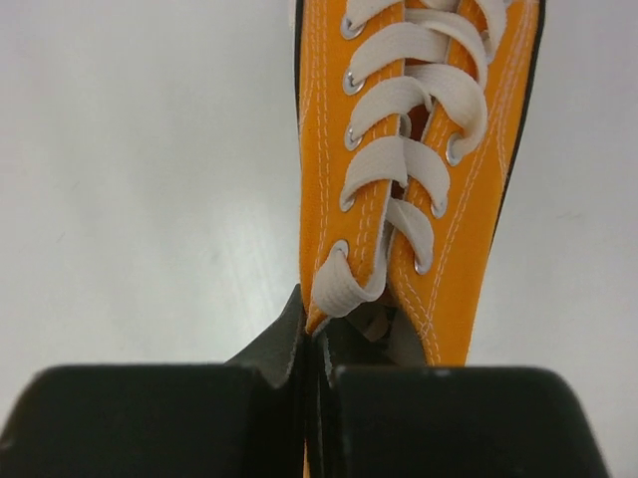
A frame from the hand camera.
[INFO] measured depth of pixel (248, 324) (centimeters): 19.5
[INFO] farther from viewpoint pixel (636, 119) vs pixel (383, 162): pixel (636, 119)
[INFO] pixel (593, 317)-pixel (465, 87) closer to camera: pixel (465, 87)
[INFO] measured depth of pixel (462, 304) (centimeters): 10.7
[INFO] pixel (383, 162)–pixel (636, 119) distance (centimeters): 12.9
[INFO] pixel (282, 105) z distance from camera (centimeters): 17.1
